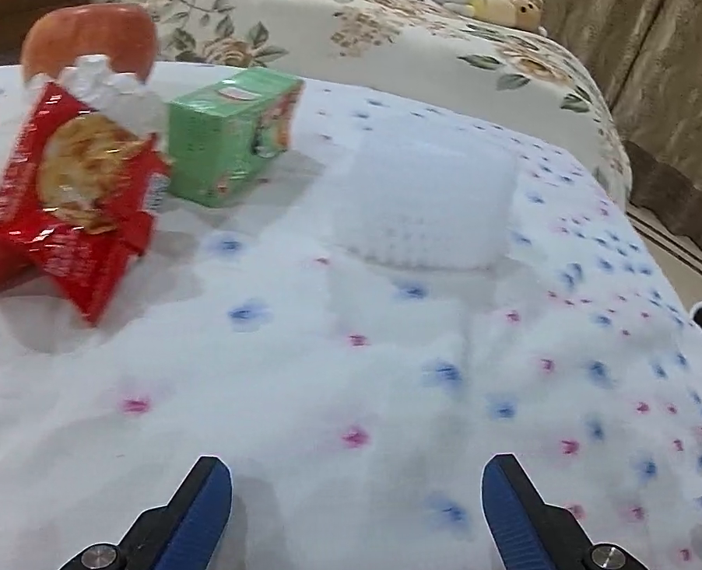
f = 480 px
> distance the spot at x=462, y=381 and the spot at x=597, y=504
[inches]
Close to 2.7 inches.
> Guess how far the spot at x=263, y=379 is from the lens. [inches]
6.0 inches, roughly.
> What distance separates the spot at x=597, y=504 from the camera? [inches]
The camera is 5.5 inches from the spot at x=597, y=504.
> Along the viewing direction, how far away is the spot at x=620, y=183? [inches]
The depth is 33.1 inches.
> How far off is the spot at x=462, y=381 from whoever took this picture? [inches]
6.7 inches or so.
